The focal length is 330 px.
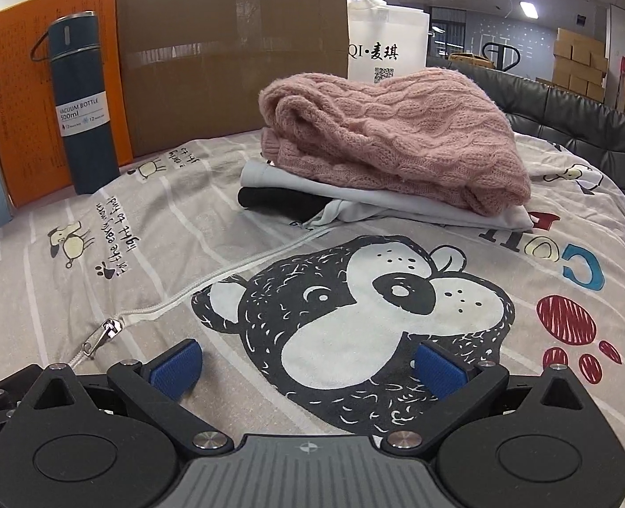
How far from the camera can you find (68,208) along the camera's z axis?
298mm

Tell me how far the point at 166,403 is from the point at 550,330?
0.20 meters

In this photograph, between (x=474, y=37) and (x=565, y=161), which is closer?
(x=565, y=161)

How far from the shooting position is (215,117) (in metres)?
0.49

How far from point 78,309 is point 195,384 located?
0.10m

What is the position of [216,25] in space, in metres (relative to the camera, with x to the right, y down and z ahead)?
(-0.144, -0.353, 0.403)

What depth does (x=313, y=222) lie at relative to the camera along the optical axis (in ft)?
0.83

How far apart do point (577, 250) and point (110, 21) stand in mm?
595

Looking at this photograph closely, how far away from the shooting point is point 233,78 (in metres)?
0.47

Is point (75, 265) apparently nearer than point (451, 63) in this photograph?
Yes

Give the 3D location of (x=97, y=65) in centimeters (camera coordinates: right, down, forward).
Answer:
(-24.7, -22.1, 27.5)

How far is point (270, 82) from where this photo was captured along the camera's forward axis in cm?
50.9

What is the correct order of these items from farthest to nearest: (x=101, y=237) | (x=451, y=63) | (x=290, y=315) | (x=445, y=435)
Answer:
(x=451, y=63)
(x=101, y=237)
(x=290, y=315)
(x=445, y=435)

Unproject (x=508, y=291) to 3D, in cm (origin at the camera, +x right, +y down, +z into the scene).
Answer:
(12.8, 2.3, 18.7)

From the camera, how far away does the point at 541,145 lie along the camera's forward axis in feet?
1.22

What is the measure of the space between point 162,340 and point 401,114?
0.25 metres

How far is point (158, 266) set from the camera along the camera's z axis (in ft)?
0.67

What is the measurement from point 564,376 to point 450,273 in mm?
136

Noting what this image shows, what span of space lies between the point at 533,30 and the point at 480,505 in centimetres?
660.0

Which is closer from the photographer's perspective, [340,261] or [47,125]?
[340,261]

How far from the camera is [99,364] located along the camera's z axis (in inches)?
5.46

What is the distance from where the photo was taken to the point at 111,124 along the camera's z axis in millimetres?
336

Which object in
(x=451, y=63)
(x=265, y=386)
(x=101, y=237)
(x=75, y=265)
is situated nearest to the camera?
(x=265, y=386)
